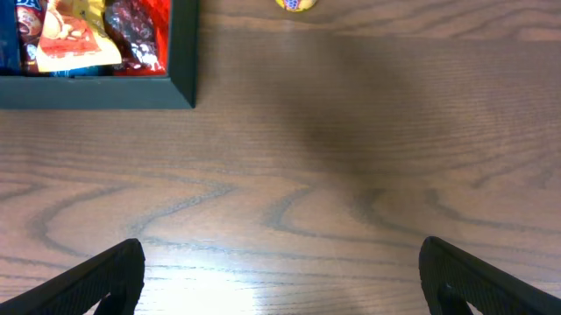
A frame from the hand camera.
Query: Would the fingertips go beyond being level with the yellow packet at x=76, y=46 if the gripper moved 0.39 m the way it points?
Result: yes
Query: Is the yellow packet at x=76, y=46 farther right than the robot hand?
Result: no
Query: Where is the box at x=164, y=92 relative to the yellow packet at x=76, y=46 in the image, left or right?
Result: right
